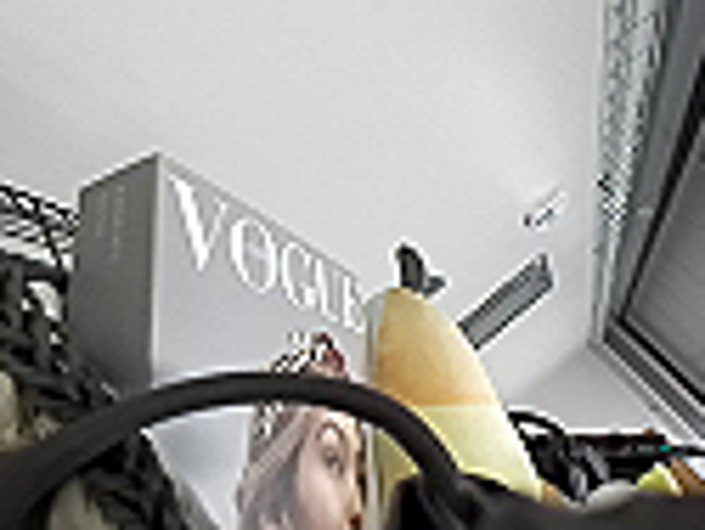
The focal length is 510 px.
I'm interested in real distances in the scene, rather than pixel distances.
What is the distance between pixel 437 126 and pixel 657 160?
0.955 metres

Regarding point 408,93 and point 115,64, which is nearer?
point 115,64

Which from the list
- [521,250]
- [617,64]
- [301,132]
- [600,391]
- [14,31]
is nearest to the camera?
[14,31]

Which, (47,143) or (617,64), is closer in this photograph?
(47,143)

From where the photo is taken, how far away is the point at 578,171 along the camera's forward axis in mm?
1373

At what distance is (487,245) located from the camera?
1.395 meters

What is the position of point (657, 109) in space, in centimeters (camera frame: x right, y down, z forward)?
(71.1, -36.2, 119.9)

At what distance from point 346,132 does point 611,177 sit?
3.252ft

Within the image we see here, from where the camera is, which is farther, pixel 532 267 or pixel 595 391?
pixel 595 391

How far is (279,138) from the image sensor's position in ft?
2.328

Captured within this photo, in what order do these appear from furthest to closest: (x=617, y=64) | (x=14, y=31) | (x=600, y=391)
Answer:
(x=600, y=391)
(x=617, y=64)
(x=14, y=31)

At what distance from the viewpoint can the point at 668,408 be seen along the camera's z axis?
3435 mm

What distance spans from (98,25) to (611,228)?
1735mm

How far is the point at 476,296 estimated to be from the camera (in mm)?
1633

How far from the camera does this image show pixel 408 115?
82.2cm

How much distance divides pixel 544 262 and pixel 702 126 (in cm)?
65.3

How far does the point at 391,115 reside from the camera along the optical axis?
2.623 feet

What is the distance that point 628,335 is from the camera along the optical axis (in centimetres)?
366.9

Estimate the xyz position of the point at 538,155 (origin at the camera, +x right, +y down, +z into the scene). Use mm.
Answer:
(428, -253, 1176)

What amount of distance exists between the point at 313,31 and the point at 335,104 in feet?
0.394

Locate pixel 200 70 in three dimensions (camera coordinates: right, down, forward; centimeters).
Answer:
(-17.4, -22.2, 57.8)

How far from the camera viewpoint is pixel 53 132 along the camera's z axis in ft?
1.732

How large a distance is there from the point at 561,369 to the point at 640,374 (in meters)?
0.528
